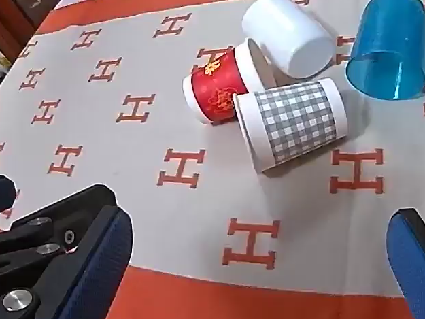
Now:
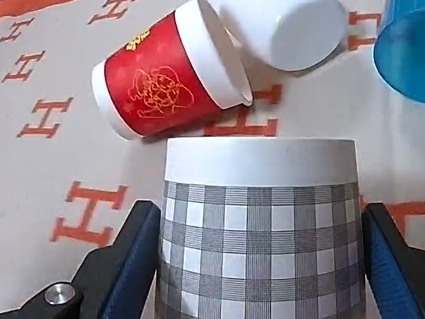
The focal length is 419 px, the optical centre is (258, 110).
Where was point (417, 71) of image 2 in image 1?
[373, 79]
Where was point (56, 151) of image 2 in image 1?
[149, 130]
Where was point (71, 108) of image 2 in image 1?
[155, 101]
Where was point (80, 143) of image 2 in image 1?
[167, 124]
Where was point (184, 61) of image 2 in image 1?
[241, 84]
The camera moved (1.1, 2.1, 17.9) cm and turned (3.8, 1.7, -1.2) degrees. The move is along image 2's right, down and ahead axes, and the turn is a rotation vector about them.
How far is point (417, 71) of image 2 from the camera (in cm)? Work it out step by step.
Same point in image 1: (373, 79)
Lens distortion: too large to triangulate
Depth ≈ 22.1 cm
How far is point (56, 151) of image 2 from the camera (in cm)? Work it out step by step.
Same point in image 1: (149, 130)
Lens distortion: too large to triangulate
Depth ≈ 28.2 cm
